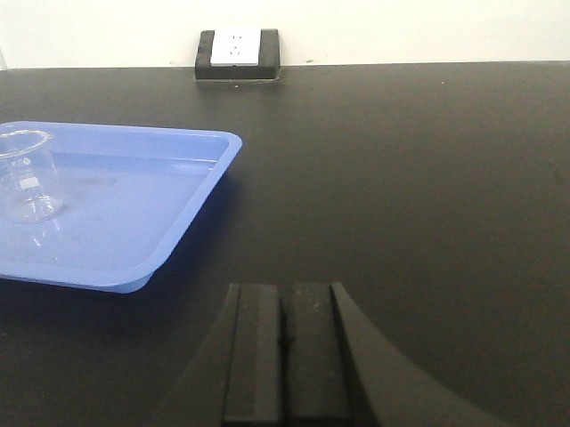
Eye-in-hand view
Please report the distance between the lens and the point at 331,252.
Answer: 364mm
What's the distance to the point at 149,386 from the camera position?
Answer: 263mm
Answer this for the image: the point at 162,162 closer to the camera than the point at 433,372? Write 1 for yes and 0 for no.
Answer: 0
hey which is further back, the point at 339,265 or the point at 542,380
Answer: the point at 339,265
Depth of the point at 443,53 from the viewer?
Answer: 831mm
